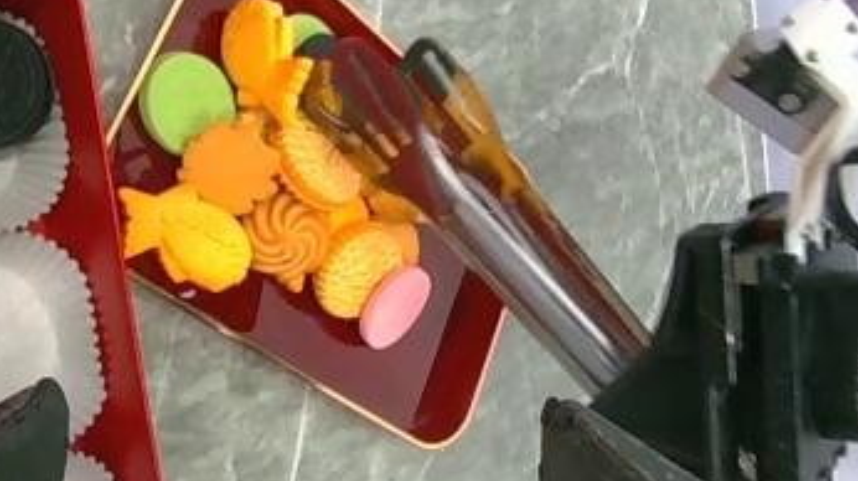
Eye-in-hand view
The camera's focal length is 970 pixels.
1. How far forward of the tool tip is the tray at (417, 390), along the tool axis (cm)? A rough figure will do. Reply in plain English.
The axial distance from the jaws to the tray at (417, 390) is 21 cm.
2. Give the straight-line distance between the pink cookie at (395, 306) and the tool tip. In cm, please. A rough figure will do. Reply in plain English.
The distance separating the pink cookie at (395, 306) from the fingertips is 32 cm.
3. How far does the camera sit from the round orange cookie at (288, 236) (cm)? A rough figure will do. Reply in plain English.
The camera is separated from the round orange cookie at (288, 236) by 42 cm.
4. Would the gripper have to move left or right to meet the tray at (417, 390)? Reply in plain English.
The tray at (417, 390) is positioned to the gripper's right.
